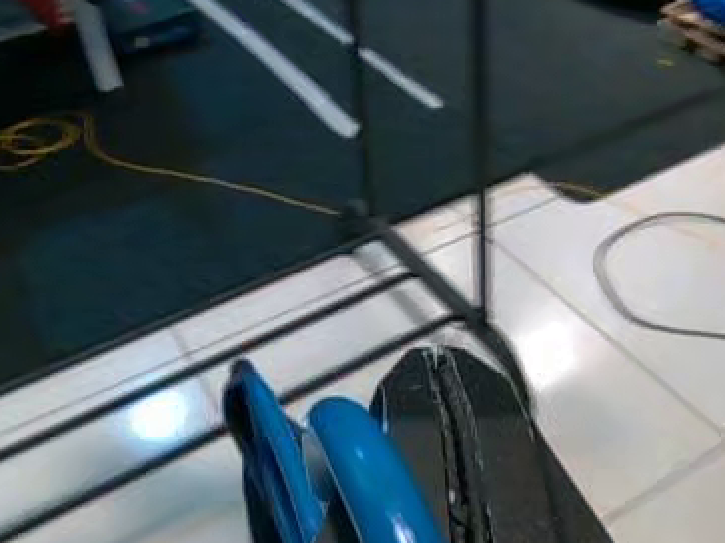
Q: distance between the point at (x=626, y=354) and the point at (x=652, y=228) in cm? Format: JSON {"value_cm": 29.3}
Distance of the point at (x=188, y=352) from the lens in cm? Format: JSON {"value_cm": 123.5}
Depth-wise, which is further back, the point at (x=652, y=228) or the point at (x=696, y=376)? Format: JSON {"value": "point at (x=652, y=228)"}
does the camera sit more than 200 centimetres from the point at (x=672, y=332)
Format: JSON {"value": false}
